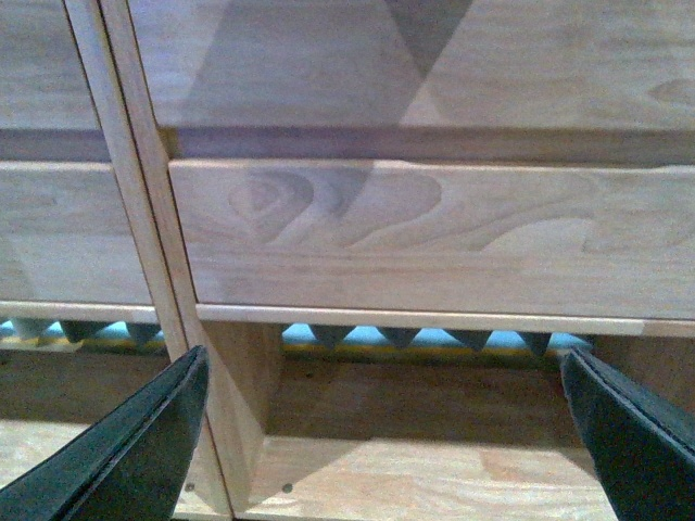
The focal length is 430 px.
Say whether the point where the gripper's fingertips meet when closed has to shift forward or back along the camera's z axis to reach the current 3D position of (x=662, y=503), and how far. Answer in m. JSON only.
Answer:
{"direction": "back", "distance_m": 0.027}

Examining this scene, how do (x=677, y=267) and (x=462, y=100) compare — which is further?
(x=677, y=267)

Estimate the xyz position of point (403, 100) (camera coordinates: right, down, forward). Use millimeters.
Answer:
(38, -111, 290)

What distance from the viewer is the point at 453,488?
0.608 meters

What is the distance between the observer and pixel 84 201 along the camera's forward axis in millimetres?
353

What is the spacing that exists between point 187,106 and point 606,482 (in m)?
0.315

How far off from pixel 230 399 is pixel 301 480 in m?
0.213

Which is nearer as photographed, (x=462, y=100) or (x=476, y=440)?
(x=462, y=100)

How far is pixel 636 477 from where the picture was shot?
0.079m

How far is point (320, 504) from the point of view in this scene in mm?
594

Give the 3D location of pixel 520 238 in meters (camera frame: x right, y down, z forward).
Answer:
(0.137, -0.021, 0.341)

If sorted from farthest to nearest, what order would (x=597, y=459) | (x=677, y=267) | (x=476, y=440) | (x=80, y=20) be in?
(x=476, y=440), (x=677, y=267), (x=80, y=20), (x=597, y=459)

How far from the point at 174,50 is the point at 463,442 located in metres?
0.644

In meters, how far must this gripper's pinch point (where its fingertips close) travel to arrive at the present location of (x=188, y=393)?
0.042

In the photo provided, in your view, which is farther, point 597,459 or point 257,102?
point 257,102

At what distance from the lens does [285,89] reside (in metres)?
0.292

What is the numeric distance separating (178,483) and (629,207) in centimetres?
35.0

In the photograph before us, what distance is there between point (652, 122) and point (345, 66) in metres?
0.208

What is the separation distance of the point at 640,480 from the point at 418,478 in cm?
61.0

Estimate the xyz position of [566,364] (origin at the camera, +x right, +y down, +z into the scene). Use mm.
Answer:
(51, 23, 101)

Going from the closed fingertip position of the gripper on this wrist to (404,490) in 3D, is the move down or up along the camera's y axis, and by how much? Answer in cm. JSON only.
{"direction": "down", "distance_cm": 29.7}

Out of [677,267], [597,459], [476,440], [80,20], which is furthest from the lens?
[476,440]

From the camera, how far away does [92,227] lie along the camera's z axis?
0.366 m

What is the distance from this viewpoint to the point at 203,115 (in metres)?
0.306

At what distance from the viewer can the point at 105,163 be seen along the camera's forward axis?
1.093ft

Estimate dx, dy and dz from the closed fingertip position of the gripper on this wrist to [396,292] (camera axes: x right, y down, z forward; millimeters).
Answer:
(35, 1, 275)

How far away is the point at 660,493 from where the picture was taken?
2.90 inches
